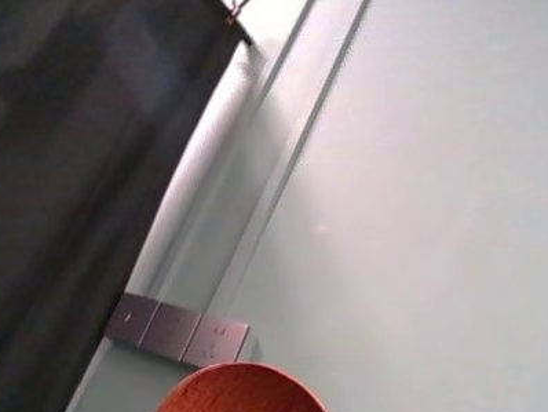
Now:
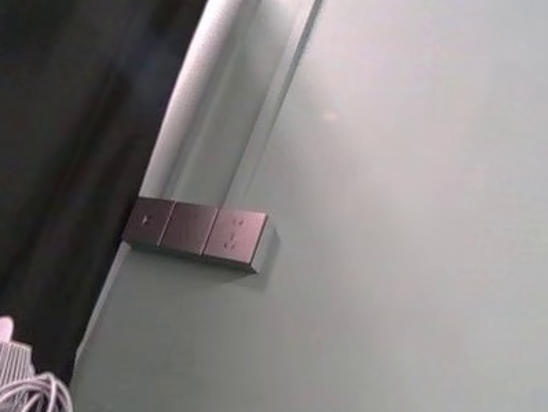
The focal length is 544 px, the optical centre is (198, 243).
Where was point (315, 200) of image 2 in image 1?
[299, 314]
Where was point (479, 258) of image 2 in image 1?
[460, 396]
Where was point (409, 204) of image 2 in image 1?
[392, 329]
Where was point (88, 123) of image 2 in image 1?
[80, 215]
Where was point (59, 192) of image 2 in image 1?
[44, 283]
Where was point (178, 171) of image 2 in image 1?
[166, 267]
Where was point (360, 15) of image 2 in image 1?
[355, 129]
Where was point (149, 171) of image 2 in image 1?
[138, 264]
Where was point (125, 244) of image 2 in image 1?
[107, 340]
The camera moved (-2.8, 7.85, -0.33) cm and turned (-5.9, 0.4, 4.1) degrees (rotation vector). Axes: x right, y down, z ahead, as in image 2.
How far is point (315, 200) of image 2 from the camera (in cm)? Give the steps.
Match in image 1: (299, 314)
Lens distortion: small
With the camera's turn undone = (299, 314) rotated by (5.9, -0.4, -4.1) degrees = (297, 250)
Parallax in y = 250 - 200 = 50 px
Pixels from centre = 250 - 243 = 7 px
Depth = (focal length · move down - pixels from centre · move ahead) / parallax = (544 · 7.85 - 7 · (-0.33)) / 50 = (4270.4 - (-2.31)) / 50 = 4272.71 / 50 = 85.5 cm
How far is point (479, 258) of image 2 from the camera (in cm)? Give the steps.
Match in image 1: (460, 396)
Lens distortion: small
With the camera's turn undone = (460, 396) rotated by (5.9, -0.4, -4.1) degrees = (458, 318)
Parallax in y = 318 - 258 = 60 px
Pixels from centre = 318 - 243 = 75 px
Depth = (focal length · move down - pixels from centre · move ahead) / parallax = (544 · 7.85 - 75 · (-0.33)) / 60 = (4270.4 - (-24.75)) / 60 = 4295.15 / 60 = 71.6 cm
